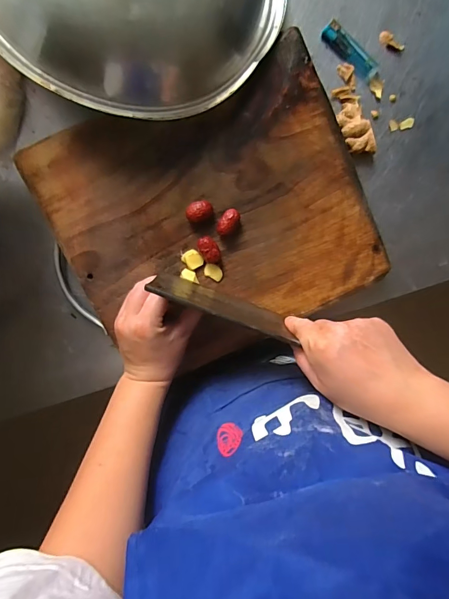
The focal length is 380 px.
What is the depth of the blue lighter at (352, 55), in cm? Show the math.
Edges: (325, 27), (374, 76)
Actual size ≈ 8.4 cm
Size in the image = √((374 − 325)² + (76 − 27)²) = 69 px
Distance from the camera = focal length × actual size / size in the image = 380 × 8.4 / 69 = 46.3 cm
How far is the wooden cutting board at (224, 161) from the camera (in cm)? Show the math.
Edges: (70, 265), (345, 141)
Actual size ≈ 36.1 cm
Size in the image = √((345 − 70)² + (265 − 141)²) = 302 px
Distance from the camera = focal length × actual size / size in the image = 380 × 36.1 / 302 = 45.4 cm
